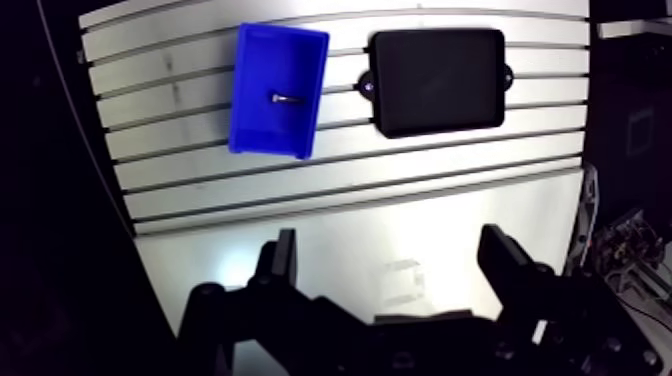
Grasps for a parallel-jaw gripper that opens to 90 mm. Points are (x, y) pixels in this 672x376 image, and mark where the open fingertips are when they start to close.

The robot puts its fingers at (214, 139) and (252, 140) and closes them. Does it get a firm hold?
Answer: No

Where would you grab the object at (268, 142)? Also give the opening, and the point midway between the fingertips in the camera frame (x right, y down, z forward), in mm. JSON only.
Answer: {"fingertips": [[302, 95], [325, 97]], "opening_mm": 29, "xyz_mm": [-10, -119, 467]}

